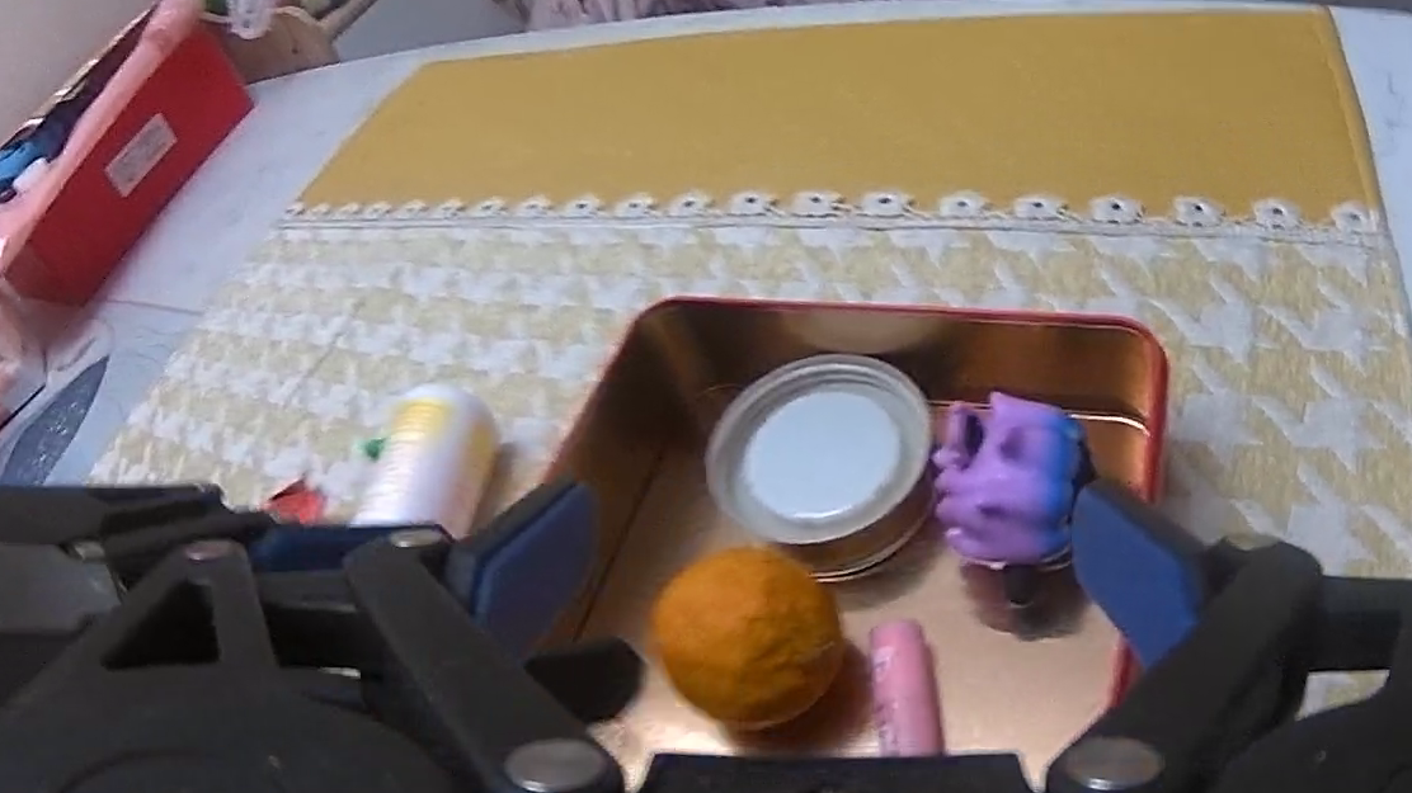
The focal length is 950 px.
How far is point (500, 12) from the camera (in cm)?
108.6
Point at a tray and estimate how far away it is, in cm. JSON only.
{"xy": [1024, 681], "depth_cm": 26.6}
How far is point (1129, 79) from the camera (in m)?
0.465
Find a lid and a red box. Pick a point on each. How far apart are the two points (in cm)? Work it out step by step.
Lid: pixel (819, 447), depth ≈ 31.6 cm
Red box: pixel (192, 103), depth ≈ 74.8 cm
Offset in the image plane ≈ 65.5 cm
Depth offset = 74.8 − 31.6 = 43.2 cm
Total distance = √(offset in the image plane² + depth offset²) = √(65.5² + 43.2²) = 78.5 cm
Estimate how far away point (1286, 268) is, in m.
0.353
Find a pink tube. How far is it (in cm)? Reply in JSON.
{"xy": [904, 670], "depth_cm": 25.7}
